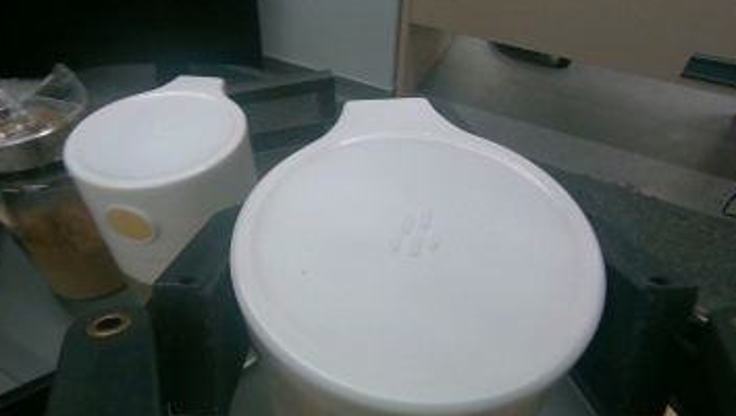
<question>Using depth, how far is the white-lidded jar at (418, 265) from pixel (685, 11)? Report lengths in m.</question>
<answer>1.492 metres.</answer>
<question>Which one is more distant from the lens: pixel (466, 196) or pixel (643, 115)?</question>
<answer>Pixel (643, 115).</answer>
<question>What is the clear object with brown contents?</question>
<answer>It is a clear jar-like container with something brown inside.</answer>
<question>By what amount is pixel (685, 11) deeper than pixel (454, 188)? Report lengths in m.</question>
<answer>1.109 metres.</answer>
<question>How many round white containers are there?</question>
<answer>Two</answer>
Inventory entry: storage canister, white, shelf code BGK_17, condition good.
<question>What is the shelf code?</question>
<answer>The shelf code is BGK_17.</answer>
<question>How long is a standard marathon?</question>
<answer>About 42.2 kilometres</answer>
<question>Depth to the white-lidded jar at (418, 265), please. Report lengths in m.</question>
<answer>0.075 metres.</answer>
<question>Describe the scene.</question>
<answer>Round white containers with smooth tops and a tab at the back edge stand among dark gripper parts. A see-through container holding something brown is at the left. Behind them are a grey floor and pale furniture.</answer>
